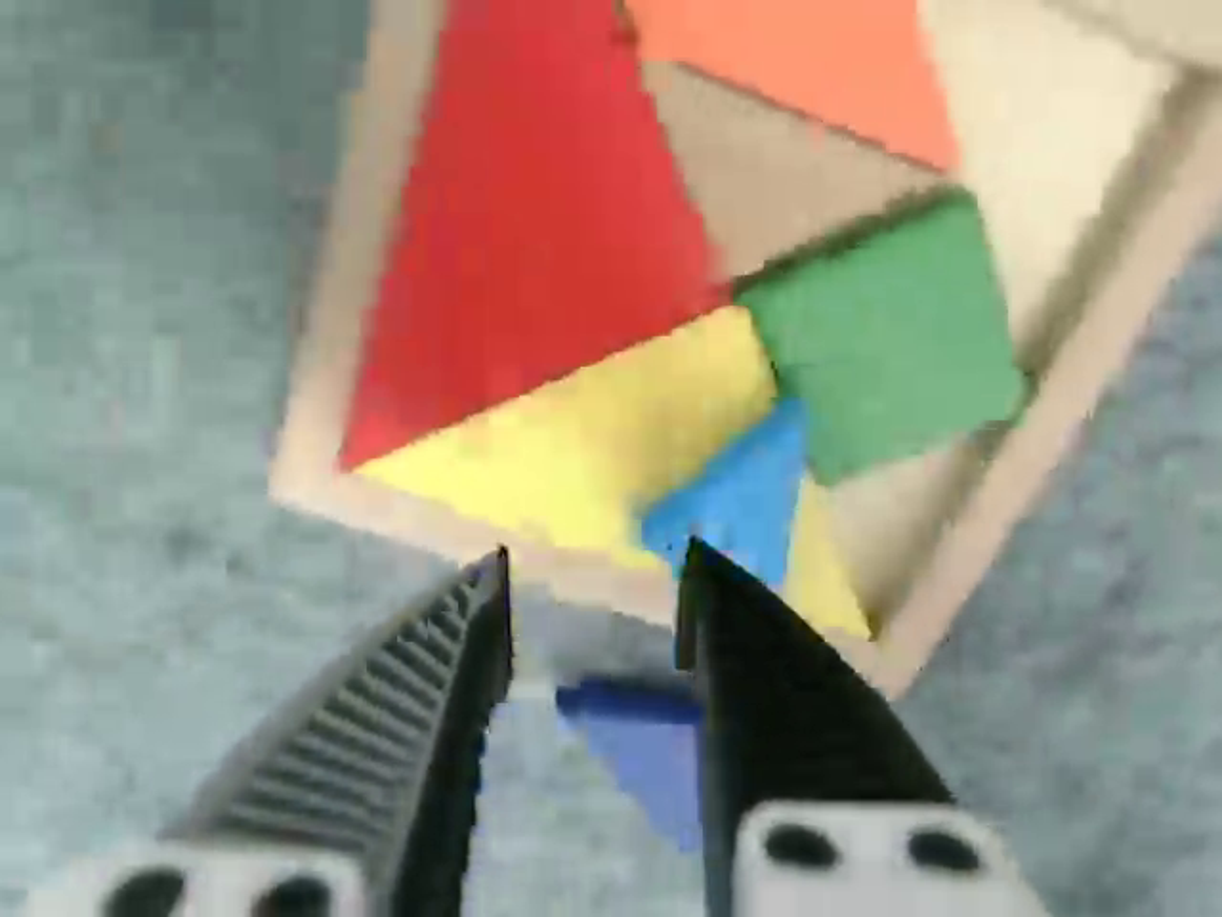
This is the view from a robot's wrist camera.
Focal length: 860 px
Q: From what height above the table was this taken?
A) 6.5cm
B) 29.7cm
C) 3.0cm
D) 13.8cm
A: D
